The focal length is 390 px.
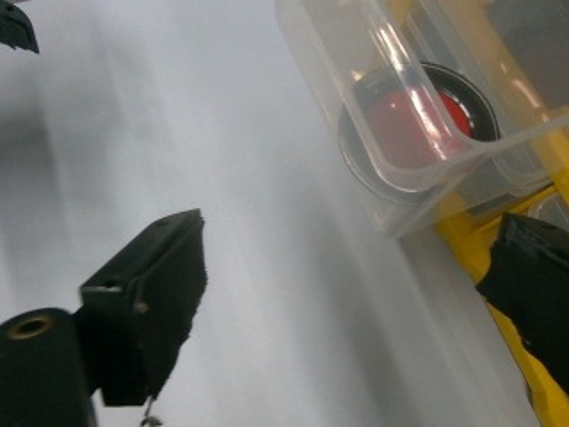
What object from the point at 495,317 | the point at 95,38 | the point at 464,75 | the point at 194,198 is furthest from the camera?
the point at 95,38

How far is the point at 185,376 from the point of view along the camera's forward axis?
0.24 metres

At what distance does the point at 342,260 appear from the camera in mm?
258

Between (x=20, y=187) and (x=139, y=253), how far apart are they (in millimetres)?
255

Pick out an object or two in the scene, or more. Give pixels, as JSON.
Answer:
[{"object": "drawer", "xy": [360, 80]}]

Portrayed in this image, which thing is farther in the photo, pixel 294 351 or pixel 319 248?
pixel 319 248

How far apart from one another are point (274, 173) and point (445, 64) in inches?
5.25

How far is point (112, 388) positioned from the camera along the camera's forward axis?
0.07 meters

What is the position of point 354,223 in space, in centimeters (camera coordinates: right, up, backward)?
(4.9, -0.7, -26.6)

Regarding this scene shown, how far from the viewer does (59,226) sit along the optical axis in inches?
10.54

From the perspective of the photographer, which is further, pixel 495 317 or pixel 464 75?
pixel 495 317

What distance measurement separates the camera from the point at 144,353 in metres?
0.07

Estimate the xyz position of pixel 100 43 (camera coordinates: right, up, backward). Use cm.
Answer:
(-14.6, 13.5, -31.5)

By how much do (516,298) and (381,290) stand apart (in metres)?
0.17

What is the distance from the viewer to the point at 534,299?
3.00 inches

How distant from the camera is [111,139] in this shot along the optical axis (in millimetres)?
288

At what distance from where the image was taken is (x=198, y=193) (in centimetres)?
27.4

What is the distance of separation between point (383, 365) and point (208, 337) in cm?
11.0
